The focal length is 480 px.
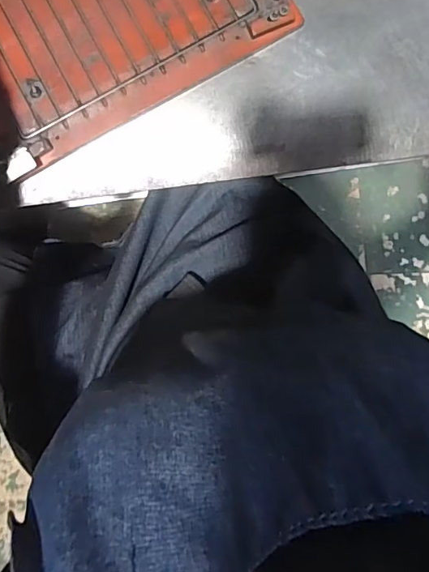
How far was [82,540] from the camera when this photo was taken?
0.227 m

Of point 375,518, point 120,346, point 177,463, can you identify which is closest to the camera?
point 375,518

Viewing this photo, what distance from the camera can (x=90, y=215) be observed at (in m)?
1.112

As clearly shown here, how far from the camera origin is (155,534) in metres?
0.225

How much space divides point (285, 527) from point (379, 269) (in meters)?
0.996

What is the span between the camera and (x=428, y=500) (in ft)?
0.736

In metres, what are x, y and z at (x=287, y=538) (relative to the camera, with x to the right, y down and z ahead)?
(0.026, 0.094, 0.217)

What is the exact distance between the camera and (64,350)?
53.9 cm

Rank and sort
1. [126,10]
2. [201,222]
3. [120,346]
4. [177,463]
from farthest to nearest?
[201,222], [120,346], [126,10], [177,463]

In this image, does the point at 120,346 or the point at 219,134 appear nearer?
the point at 219,134

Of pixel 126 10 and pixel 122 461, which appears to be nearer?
pixel 122 461

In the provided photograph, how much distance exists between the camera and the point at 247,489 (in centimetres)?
23.4

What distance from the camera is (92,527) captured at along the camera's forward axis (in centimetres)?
23.3

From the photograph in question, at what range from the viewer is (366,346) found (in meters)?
0.289

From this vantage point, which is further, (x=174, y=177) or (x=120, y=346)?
(x=120, y=346)

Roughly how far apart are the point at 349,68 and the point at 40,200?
1.012 ft

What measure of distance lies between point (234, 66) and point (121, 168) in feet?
0.463

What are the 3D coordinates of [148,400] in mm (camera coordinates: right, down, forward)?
(-38, 59, 281)

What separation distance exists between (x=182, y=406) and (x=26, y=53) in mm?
333

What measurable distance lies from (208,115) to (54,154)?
144 millimetres

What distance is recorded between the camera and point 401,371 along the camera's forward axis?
273 millimetres

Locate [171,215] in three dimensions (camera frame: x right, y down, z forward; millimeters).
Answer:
(-55, -91, 594)

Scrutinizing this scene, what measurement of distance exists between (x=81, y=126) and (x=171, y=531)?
1.044ft
